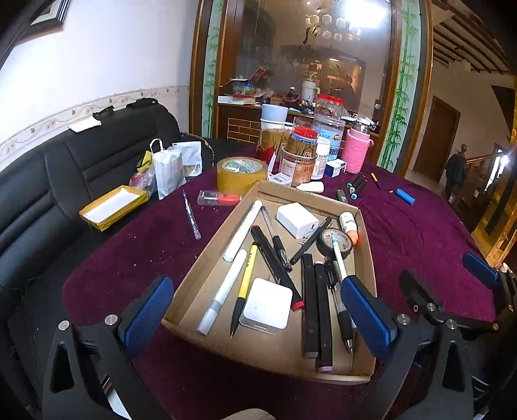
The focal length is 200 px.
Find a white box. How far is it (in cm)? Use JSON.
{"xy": [295, 217], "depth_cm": 31.1}
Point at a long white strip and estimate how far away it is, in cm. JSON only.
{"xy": [234, 245], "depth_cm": 27.1}
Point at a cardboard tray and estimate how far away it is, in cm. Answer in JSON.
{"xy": [277, 353], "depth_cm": 16.7}
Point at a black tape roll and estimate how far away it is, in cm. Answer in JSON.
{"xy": [323, 242], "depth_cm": 28.4}
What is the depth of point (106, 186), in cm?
82.0
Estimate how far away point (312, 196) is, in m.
0.363
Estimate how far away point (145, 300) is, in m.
0.076
